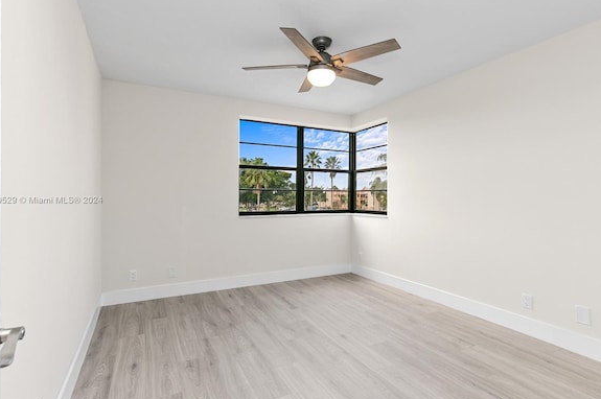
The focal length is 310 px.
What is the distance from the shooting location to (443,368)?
2.19 m

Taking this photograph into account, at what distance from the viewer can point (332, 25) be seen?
2.41 metres

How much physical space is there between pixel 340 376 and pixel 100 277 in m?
2.87

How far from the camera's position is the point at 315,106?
14.8 ft

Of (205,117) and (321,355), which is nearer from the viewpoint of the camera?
(321,355)

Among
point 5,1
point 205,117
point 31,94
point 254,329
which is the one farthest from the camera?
point 205,117

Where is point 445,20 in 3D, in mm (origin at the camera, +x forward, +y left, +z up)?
(2346, -1119, 1380)

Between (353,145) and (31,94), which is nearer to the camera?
(31,94)

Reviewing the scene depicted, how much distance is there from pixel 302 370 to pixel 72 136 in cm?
225

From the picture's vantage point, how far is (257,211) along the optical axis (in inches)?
174

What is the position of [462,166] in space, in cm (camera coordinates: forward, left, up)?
(334, -178, 36)

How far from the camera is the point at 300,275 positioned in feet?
15.1

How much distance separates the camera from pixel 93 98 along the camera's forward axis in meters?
2.95

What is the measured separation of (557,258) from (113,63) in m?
4.51

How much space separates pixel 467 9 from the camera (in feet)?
7.28

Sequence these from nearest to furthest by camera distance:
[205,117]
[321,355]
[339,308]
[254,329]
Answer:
[321,355] < [254,329] < [339,308] < [205,117]

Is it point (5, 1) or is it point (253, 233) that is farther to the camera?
point (253, 233)

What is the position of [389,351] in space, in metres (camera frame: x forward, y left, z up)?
(2.44, -0.71, -1.22)

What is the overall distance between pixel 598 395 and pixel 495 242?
1.39m

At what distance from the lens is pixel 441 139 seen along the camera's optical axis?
3572 millimetres

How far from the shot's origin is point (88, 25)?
8.00ft

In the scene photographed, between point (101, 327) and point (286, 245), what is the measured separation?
240cm

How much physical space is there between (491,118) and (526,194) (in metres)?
0.83
